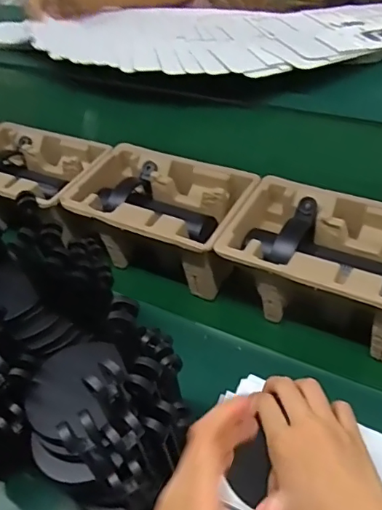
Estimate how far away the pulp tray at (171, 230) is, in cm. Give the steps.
Opposite edges: (65, 191), (218, 237)
Actual span ≈ 21.5 cm
Apparent span = √((218 − 65)² + (237 − 191)²) = 160 px
Focal length ≈ 510 px
Depth = focal length × actual span ÷ apparent span = 510 × 21.5 ÷ 160 = 68.5 cm
